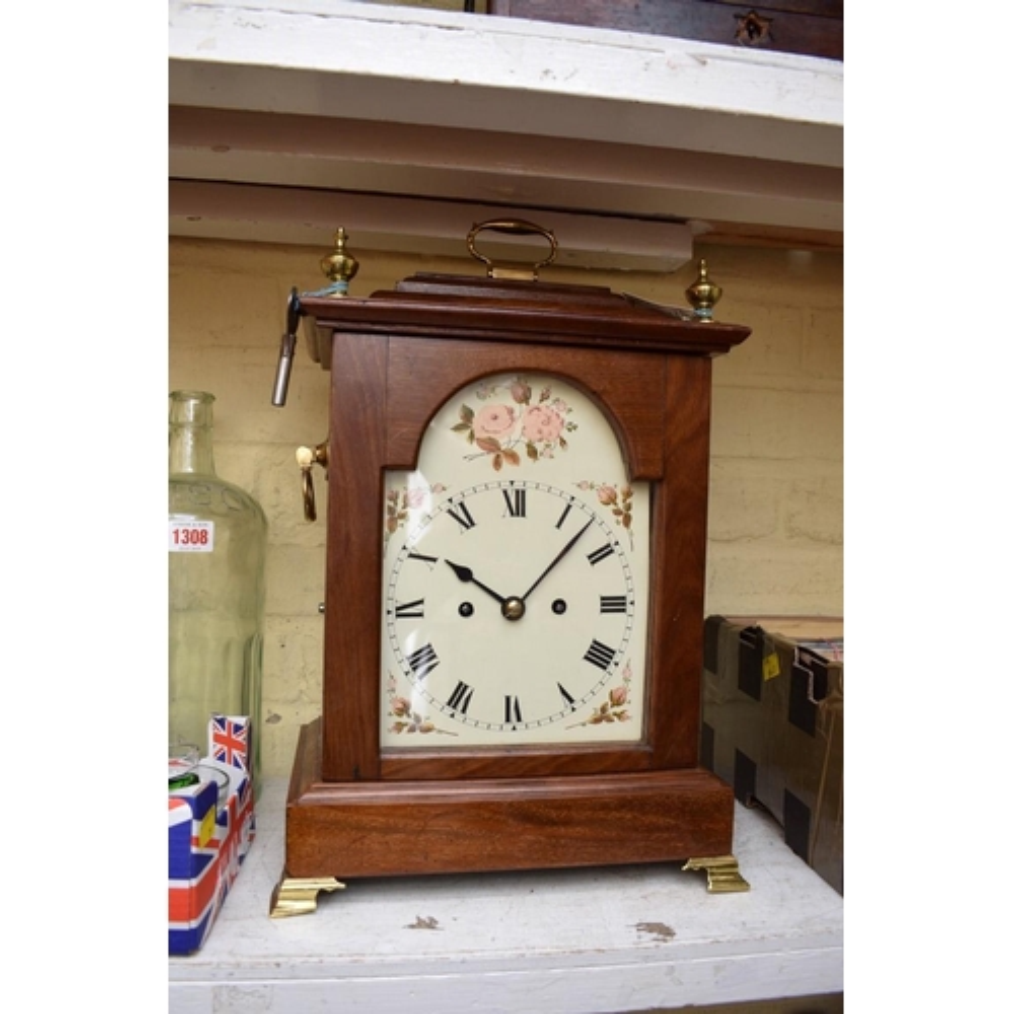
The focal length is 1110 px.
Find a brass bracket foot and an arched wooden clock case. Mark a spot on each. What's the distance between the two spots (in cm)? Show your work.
Brass bracket foot: at (301, 895), depth ≈ 69.9 cm
Arched wooden clock case: at (503, 779), depth ≈ 73.0 cm
Offset in the image plane ≈ 14.4 cm
Depth offset = 73.0 − 69.9 = 3.1 cm
Straight-line distance = √(offset in the image plane² + depth offset²) = √(14.4² + 3.1²) = 14.7 cm
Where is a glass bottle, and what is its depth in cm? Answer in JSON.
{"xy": [209, 587], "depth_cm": 89.9}
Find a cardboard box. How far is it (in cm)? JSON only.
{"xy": [781, 727], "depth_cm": 83.1}
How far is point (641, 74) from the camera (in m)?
0.69
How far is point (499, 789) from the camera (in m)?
0.72
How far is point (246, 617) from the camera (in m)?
0.92
